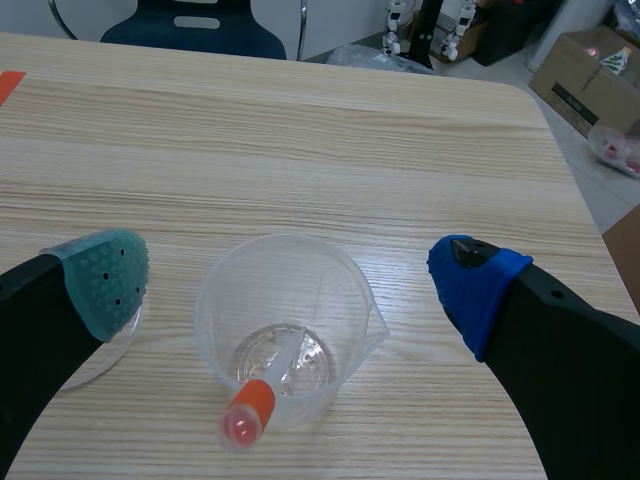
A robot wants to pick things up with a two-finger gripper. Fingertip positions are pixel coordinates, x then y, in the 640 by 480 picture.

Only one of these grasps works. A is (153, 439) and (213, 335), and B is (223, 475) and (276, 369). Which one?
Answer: B

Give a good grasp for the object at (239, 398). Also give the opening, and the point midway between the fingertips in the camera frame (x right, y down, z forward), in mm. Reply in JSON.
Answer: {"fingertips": [[197, 478], [298, 365]], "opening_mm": 54, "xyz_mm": [-29, 70, 151]}

